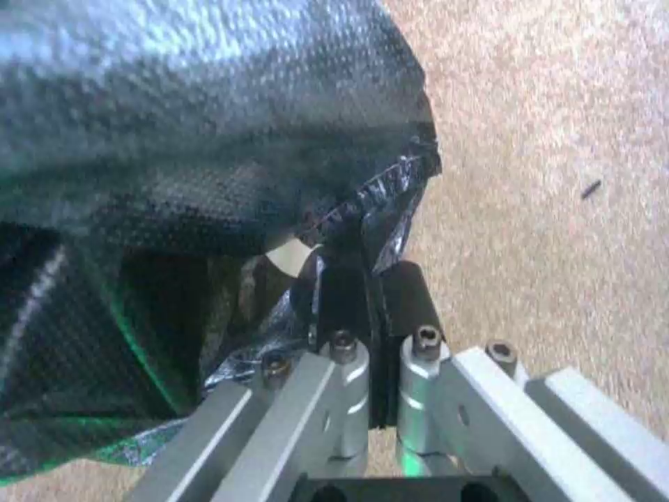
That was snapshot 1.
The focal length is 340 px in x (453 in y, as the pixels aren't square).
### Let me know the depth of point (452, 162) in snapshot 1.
It's about 32.2 centimeters away.

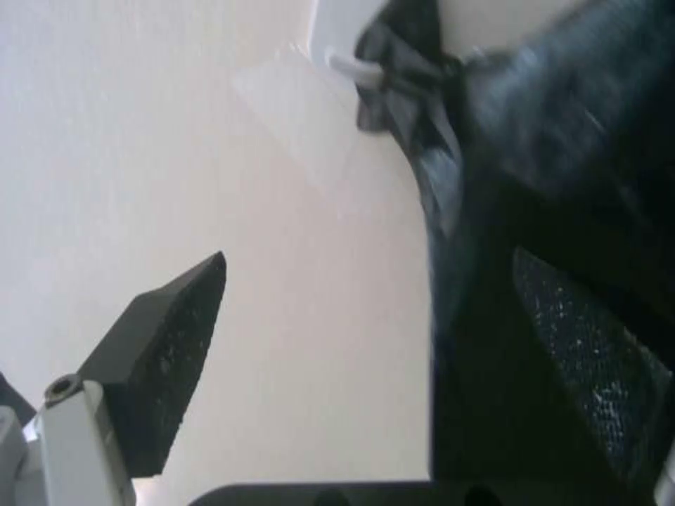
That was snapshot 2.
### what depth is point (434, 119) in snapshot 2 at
The depth is 14.7 centimeters.

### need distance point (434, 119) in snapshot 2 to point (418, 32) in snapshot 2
Somewhere around 2.7 centimeters.

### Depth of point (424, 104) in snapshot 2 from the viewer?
The camera is 14.6 centimeters from point (424, 104) in snapshot 2.

